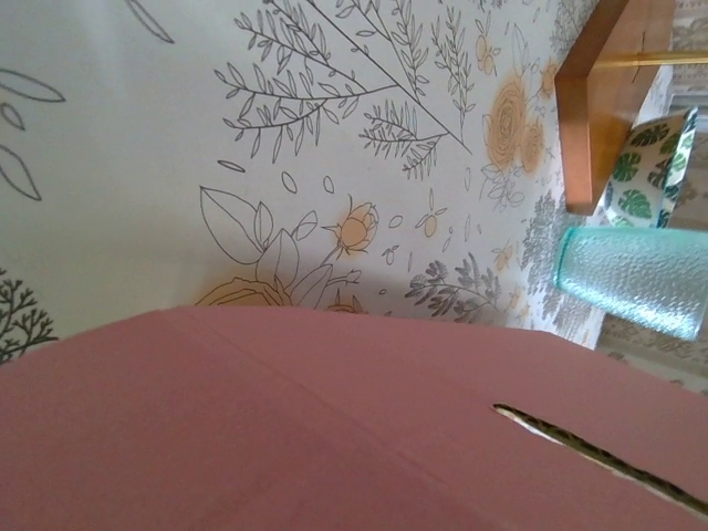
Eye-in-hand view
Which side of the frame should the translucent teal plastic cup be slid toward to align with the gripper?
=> Left.
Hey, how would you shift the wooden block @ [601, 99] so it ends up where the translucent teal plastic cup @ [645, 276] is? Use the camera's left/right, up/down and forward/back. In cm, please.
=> Right: 4.3 centimeters / down: 11.3 centimeters / forward: 2.2 centimeters.
